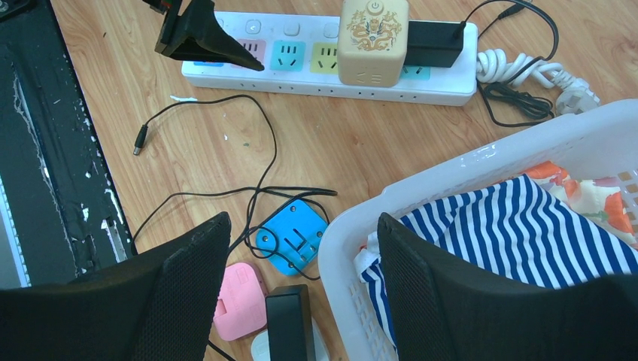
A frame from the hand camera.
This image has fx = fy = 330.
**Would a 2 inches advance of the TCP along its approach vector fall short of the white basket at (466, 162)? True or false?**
True.

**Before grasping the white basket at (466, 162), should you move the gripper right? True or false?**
True.

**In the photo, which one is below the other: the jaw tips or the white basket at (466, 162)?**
The jaw tips.

